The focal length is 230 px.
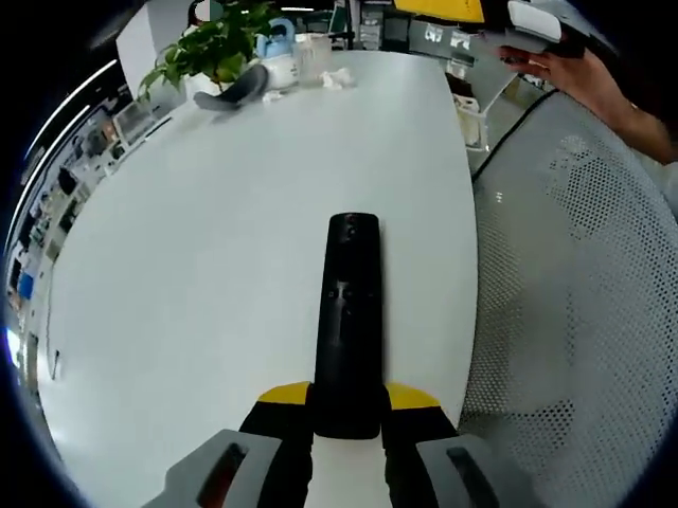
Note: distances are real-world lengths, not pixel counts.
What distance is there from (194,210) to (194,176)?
0.269 feet

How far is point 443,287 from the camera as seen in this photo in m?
0.149

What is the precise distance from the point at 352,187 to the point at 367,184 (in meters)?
0.014

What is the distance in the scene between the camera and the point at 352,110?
28.4 centimetres

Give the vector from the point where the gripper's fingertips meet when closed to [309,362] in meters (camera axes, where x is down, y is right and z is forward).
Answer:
(0.005, -0.023, 0.005)

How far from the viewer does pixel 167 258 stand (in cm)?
17.1

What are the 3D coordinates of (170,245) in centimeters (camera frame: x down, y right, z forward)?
(-2.9, -19.2, 17.8)

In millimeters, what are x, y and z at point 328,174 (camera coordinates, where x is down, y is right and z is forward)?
(-98, -22, 207)

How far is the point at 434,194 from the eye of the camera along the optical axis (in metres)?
0.191

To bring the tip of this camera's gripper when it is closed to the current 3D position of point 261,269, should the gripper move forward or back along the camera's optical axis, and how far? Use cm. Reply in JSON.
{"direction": "forward", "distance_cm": 3.6}

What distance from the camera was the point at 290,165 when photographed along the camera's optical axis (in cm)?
21.7

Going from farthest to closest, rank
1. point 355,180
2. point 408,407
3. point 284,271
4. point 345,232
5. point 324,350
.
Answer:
point 355,180, point 284,271, point 345,232, point 324,350, point 408,407

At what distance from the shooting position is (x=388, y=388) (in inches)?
3.74

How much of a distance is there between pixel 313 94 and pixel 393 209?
35.4 centimetres

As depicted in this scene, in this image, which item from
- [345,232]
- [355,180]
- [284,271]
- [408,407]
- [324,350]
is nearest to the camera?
[408,407]

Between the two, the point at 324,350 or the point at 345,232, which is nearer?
the point at 324,350

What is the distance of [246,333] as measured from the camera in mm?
138

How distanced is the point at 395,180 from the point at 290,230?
0.109m

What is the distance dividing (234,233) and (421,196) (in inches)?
6.74

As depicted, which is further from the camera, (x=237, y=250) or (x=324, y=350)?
(x=237, y=250)

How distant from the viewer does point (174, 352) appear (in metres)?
0.129

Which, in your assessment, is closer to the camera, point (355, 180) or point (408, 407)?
point (408, 407)

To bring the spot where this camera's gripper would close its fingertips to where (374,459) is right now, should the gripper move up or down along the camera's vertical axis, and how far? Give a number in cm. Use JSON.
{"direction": "down", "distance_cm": 6.1}

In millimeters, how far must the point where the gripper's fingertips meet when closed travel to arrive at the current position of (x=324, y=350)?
19

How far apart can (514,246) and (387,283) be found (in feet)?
0.375

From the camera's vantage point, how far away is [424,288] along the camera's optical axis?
149mm

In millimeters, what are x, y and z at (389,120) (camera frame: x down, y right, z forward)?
(-220, 55, 265)
